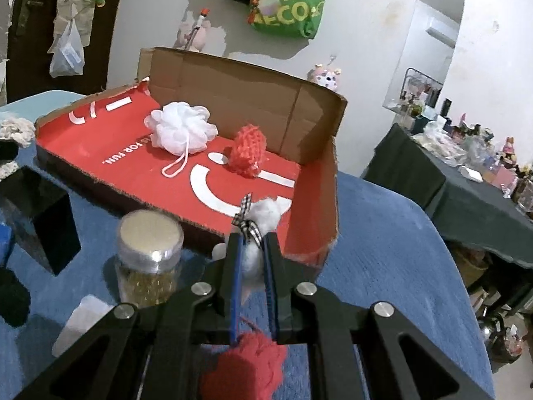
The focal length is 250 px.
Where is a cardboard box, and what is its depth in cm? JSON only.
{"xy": [94, 142], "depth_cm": 30.7}
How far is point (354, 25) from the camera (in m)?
1.01
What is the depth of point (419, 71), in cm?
100.6
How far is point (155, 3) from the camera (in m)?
1.18
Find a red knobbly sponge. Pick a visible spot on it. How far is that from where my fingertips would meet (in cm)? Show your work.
Where the fingertips would meet: pixel (253, 245), depth ≈ 12.9 cm
Red knobbly sponge: pixel (245, 160), depth ≈ 33.5 cm
Ahead = object depth - fingertip depth = 33.5 - 12.9 = 20.6 cm
Right of the fingertips ≈ -0.9 cm
Down from the fingertips ≈ -5.7 cm
Distance = sqrt(ahead^2 + right^2 + down^2) = sqrt(20.6^2 + (-0.9)^2 + (-5.7)^2) = 21.4 cm
